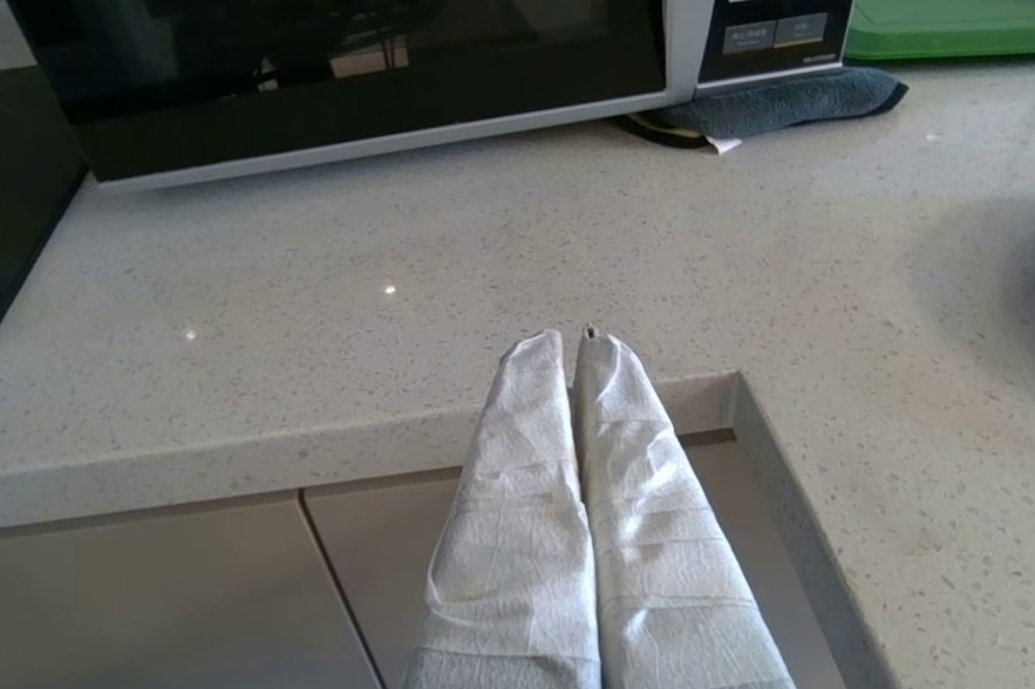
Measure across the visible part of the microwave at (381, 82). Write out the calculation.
Real size ≈ 41.9 cm
Edge pixels: (49, 82), (753, 82)
Apparent size = 753 - 49 = 704 px
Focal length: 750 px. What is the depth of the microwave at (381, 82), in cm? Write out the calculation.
Depth = focal length * real size / apparent size = 750 * 41.9 / 704 = 44.6 cm
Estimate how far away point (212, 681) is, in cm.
47.3
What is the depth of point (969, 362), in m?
0.325
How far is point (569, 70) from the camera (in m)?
0.452
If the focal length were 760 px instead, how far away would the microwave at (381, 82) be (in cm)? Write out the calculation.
Depth = focal length * real size / apparent size = 760 * 41.9 / 704 = 45.2 cm
